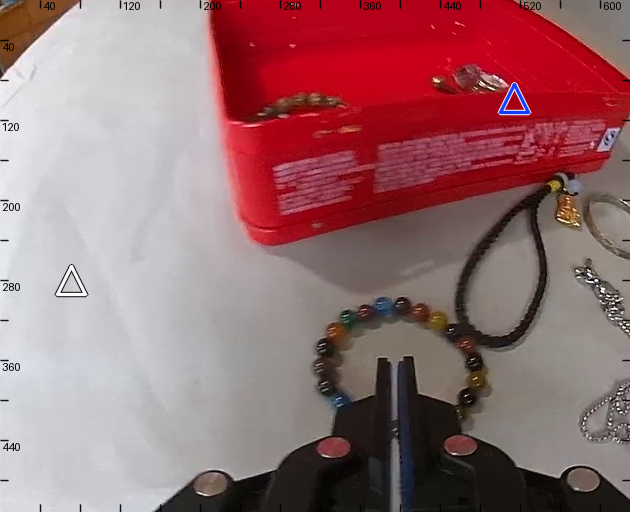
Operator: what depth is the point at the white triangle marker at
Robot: Roughly 178 mm
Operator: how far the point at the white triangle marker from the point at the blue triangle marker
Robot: Roughly 233 mm
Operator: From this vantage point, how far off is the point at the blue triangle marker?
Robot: Roughly 152 mm
